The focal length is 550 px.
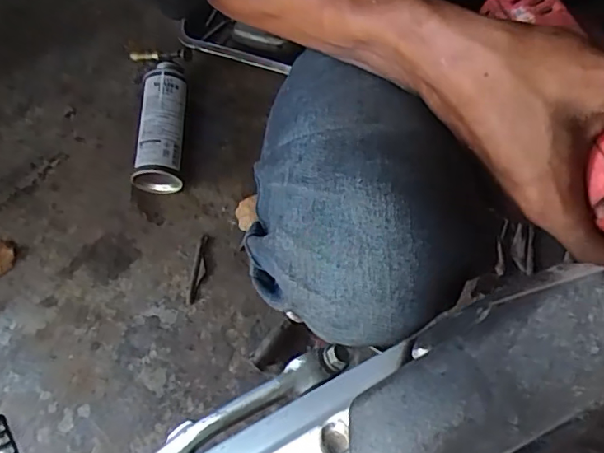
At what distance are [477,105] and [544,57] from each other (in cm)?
3.4

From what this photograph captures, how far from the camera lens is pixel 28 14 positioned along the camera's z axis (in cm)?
92.1

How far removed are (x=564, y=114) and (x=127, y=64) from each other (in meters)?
0.733

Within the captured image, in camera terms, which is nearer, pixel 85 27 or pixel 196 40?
pixel 196 40

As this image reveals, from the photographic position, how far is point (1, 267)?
28.39 inches

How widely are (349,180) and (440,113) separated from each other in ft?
0.241

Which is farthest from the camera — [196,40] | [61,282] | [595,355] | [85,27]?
[85,27]

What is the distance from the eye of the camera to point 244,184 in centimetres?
75.1

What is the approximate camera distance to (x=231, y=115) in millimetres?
780

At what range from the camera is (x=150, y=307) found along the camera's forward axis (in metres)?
0.695

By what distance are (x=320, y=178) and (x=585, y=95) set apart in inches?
4.78

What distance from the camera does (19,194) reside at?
0.764 meters

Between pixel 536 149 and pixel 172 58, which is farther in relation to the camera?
pixel 172 58

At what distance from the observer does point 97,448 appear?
63.3 cm

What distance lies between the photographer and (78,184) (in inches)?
30.44

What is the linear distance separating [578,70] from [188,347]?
54.7 cm

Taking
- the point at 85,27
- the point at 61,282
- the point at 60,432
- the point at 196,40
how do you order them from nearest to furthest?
1. the point at 60,432
2. the point at 61,282
3. the point at 196,40
4. the point at 85,27

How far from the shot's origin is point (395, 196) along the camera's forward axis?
0.246 metres

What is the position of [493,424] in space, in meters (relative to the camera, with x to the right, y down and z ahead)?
(0.058, 0.060, 0.168)

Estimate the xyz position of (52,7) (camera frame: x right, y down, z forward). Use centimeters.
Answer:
(-42.3, -37.2, 92.4)

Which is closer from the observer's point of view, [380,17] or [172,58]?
[380,17]

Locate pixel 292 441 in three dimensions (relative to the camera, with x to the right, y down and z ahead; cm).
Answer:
(-0.4, 9.2, 23.7)

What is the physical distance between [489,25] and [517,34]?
0.045 feet
